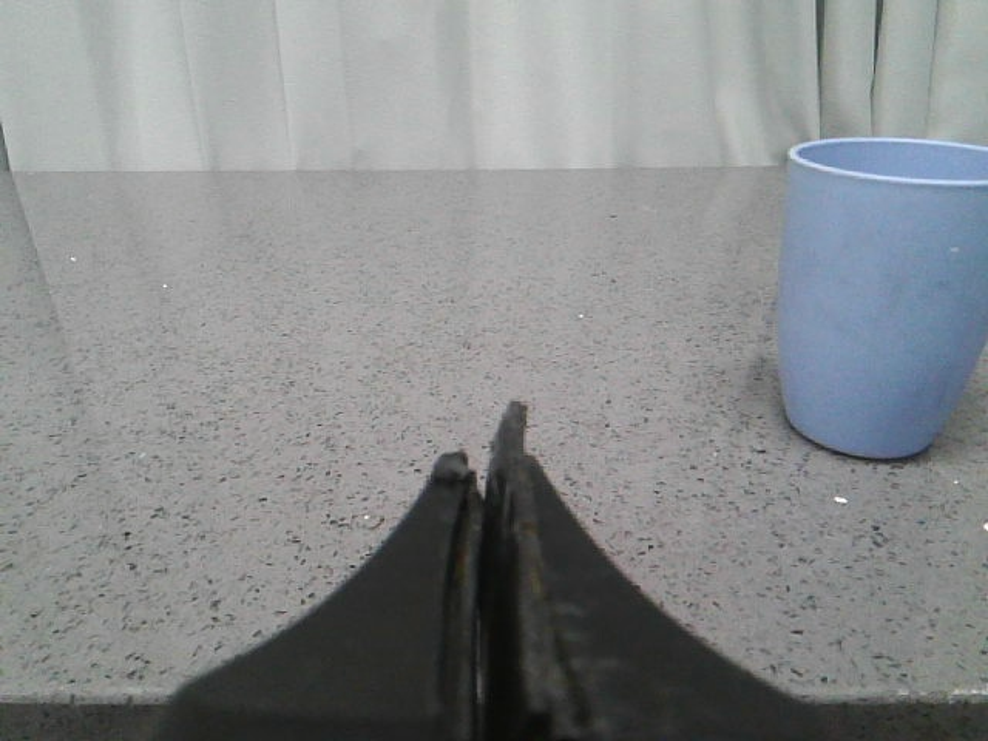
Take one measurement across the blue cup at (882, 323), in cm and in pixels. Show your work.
True size ≈ 12.1 cm
Edges: (882, 138), (882, 459)
Apparent size = 459 - 138 = 321 px
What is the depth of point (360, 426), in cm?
30.7
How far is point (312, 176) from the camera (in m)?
0.747
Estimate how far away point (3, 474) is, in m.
0.280
